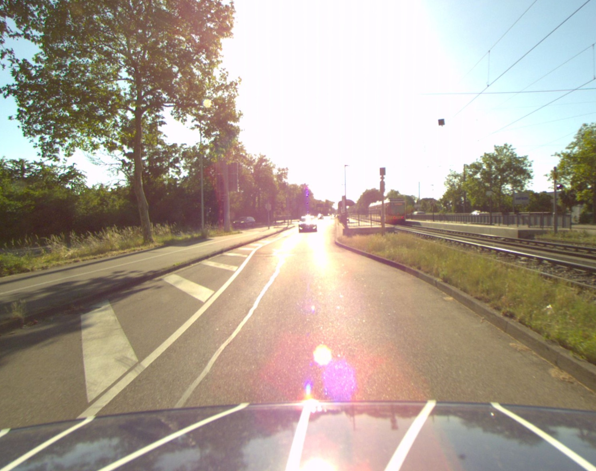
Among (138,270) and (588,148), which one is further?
(588,148)

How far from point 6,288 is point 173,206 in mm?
37309

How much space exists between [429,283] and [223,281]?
5338mm

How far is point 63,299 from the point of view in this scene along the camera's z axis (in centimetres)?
782

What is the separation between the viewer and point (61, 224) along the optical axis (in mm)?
31610

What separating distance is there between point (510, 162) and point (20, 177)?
63490mm

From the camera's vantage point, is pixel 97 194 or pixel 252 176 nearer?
pixel 97 194

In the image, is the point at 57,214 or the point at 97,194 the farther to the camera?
the point at 97,194

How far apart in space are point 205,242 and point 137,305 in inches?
593

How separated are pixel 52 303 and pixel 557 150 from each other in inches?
1871

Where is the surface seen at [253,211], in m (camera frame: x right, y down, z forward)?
(-9.29, -5.21, 76.61)

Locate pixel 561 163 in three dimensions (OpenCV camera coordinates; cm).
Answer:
(2771, -758, 3707)

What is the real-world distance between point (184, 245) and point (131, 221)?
891 inches

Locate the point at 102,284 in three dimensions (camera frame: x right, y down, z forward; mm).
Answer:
(-4866, 1207, 9285)

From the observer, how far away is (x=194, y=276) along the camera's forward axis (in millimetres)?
11076

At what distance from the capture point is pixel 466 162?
61547 millimetres

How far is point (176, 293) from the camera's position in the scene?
28.4 ft

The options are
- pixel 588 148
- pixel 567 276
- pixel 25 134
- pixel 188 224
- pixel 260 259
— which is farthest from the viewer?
pixel 188 224

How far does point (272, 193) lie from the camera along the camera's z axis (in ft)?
242

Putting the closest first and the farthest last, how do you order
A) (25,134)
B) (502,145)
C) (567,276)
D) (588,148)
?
(567,276) → (25,134) → (588,148) → (502,145)

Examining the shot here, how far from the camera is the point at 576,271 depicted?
8.56m

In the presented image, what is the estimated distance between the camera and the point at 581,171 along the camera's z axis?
117 ft

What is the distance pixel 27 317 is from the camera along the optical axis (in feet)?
21.1
